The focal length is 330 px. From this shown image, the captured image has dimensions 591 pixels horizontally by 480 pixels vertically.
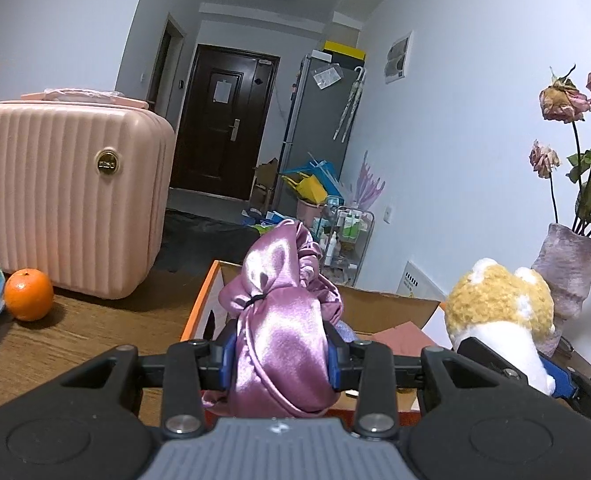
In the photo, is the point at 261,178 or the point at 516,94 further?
the point at 261,178

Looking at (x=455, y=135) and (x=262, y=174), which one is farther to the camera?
(x=262, y=174)

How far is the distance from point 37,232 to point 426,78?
181.3 centimetres

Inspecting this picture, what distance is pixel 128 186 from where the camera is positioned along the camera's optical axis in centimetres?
31.3

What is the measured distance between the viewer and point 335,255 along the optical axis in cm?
207.5

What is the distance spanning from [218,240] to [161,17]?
104.36 inches

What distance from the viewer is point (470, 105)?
1.15m

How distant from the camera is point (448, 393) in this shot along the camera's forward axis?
70mm

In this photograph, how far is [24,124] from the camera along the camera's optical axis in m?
0.27

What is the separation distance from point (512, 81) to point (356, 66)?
6.809 ft

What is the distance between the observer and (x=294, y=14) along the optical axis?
3.56 m

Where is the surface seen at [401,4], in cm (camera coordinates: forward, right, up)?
(194.3, 81.6, 177.5)

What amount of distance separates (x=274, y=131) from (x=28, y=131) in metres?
4.39

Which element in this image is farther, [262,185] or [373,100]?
[262,185]

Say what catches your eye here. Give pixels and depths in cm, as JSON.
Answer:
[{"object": "pink ribbed case", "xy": [62, 199], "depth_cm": 30.1}, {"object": "plush toy", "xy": [500, 305], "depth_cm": 16.7}, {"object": "open cardboard box", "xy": [389, 305], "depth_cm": 43.7}, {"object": "wooden table", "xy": [75, 336], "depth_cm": 28.5}, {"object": "pink satin bonnet", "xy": [283, 305], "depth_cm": 12.7}]

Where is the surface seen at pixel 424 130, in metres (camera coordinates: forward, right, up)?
(1.525, 0.658, 0.553)

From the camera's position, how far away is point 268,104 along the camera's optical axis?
14.097 ft

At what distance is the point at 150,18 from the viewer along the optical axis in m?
2.20
